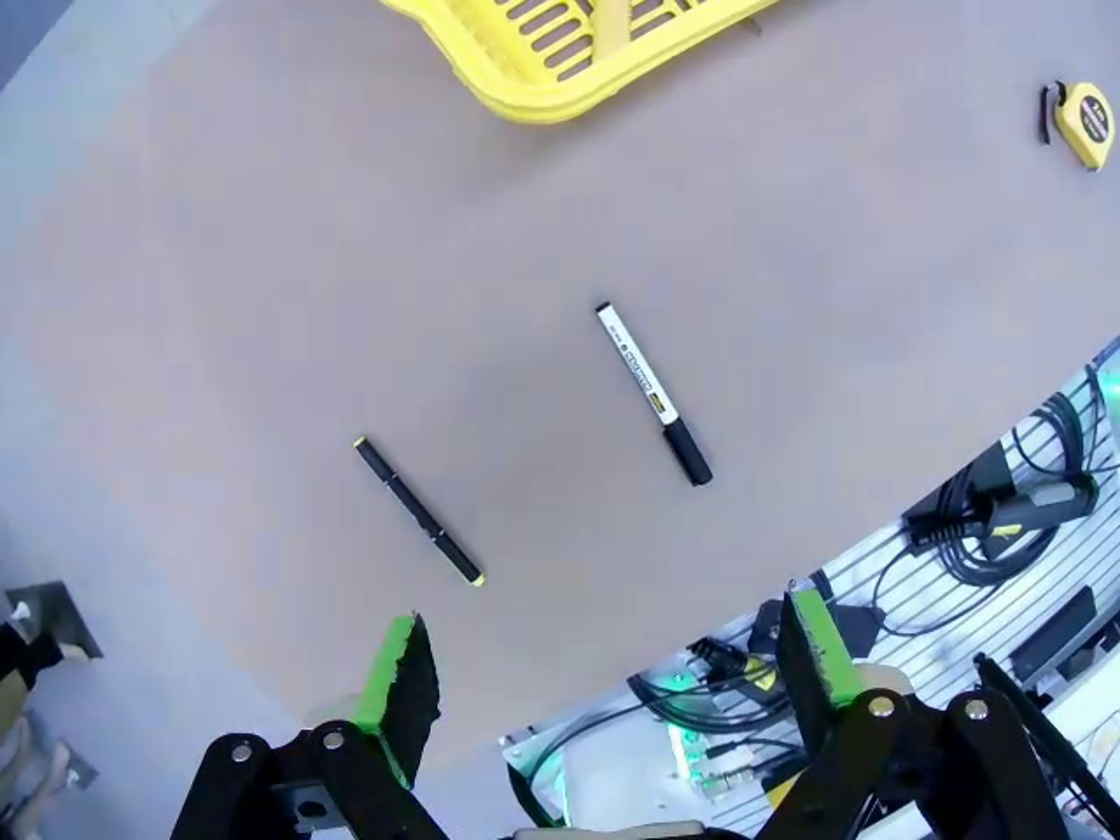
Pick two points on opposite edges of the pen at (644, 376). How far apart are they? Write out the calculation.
Actual size ≈ 13.7 cm
Edges: (604, 305), (704, 484)
Size in the image = √((704 - 604)² + (484 - 305)²) = 205 px
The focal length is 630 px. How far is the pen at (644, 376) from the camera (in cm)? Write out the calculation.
Depth = focal length × actual size / size in the image = 630 × 13.7 / 205 = 42.1 cm
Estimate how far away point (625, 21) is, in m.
0.323
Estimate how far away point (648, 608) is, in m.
0.464
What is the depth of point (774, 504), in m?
0.439
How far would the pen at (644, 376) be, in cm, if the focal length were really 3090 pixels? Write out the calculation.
Depth = focal length × actual size / size in the image = 3090 × 13.7 / 205 = 206.5 cm
